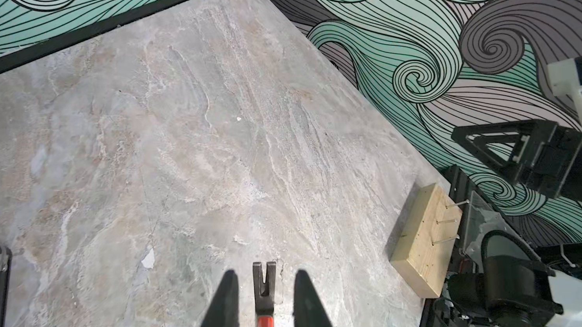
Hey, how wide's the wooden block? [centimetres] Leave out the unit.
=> 9.9
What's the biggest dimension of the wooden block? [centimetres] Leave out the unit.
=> 20.8
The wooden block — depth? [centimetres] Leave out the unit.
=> 46.3
